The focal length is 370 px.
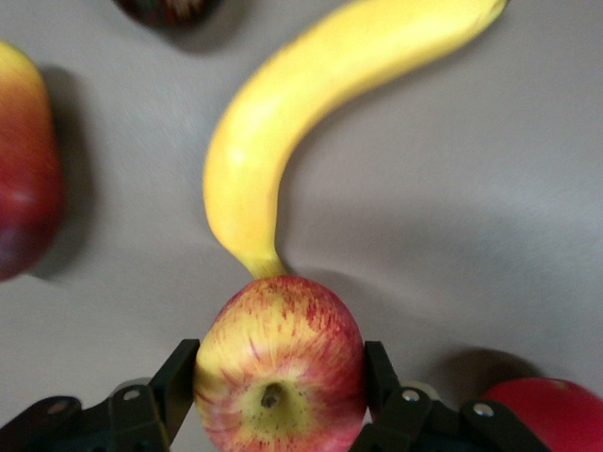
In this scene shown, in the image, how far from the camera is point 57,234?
198 mm

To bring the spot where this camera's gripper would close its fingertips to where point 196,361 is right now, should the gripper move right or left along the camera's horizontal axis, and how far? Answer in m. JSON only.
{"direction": "left", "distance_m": 0.031}

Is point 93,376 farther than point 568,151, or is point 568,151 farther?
point 93,376

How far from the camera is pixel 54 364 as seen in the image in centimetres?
23.0

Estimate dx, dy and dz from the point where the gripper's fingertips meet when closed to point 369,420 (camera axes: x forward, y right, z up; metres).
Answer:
(0.016, 0.043, -0.033)

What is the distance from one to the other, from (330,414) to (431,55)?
0.162m

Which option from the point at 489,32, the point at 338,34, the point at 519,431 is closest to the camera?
the point at 519,431

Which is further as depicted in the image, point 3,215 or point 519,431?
point 3,215

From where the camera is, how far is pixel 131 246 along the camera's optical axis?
0.713 ft

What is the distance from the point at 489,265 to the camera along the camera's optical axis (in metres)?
0.207

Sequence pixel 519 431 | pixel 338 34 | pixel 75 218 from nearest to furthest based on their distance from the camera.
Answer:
pixel 519 431, pixel 338 34, pixel 75 218

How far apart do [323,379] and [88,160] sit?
0.597ft

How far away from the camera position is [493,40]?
0.193 metres

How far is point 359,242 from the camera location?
0.210 m

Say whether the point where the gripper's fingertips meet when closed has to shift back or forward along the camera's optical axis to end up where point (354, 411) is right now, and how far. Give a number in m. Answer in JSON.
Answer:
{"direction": "back", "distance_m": 0.027}

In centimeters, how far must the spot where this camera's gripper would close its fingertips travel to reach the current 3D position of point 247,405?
3.2

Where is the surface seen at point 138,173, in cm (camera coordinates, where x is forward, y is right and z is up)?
(21.2, -9.7, 3.3)

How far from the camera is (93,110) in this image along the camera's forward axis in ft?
0.681

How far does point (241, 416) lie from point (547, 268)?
18.3 cm

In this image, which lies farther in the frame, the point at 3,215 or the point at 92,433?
the point at 3,215

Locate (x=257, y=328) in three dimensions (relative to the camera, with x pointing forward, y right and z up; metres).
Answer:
(0.133, -0.017, -0.036)

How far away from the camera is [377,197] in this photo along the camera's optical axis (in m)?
0.206

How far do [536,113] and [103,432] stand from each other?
0.780ft

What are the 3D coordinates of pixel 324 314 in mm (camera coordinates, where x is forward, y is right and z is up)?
(142, 8, -33)

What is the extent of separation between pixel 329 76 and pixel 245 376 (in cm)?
13.0

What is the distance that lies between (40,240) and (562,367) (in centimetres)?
29.9

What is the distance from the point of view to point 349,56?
16.2 cm
